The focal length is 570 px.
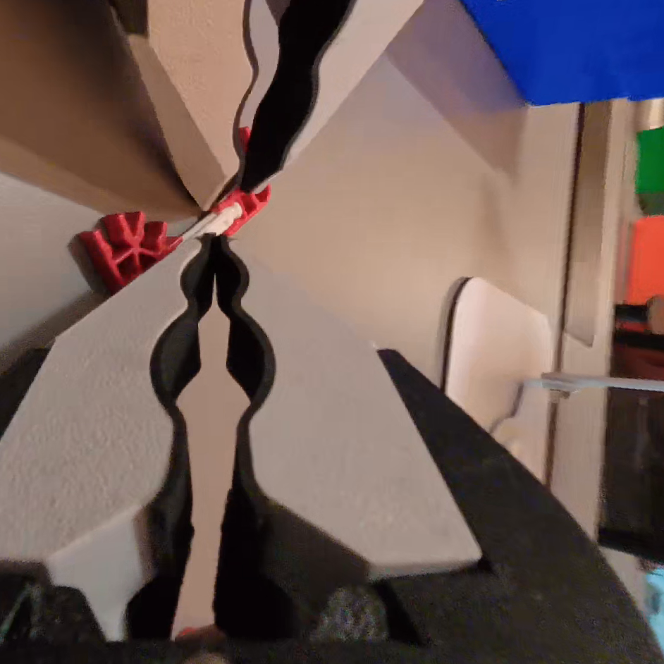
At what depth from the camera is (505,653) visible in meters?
0.063

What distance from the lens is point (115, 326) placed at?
94 millimetres

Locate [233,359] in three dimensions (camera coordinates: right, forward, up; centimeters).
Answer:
(-2.1, 11.1, -0.5)

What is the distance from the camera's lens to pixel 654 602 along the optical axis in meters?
5.478

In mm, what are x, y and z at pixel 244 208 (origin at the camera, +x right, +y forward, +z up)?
(-27, 163, 37)

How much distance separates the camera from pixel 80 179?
121 millimetres

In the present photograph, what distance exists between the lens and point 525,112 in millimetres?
383

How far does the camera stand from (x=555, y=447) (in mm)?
476

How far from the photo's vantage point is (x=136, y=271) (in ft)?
0.431

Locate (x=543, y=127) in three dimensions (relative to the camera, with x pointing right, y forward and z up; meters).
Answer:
(0.135, 0.413, 0.140)

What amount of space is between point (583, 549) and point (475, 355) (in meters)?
0.253

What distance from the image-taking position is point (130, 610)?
14.2 centimetres

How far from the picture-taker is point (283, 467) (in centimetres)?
7.6
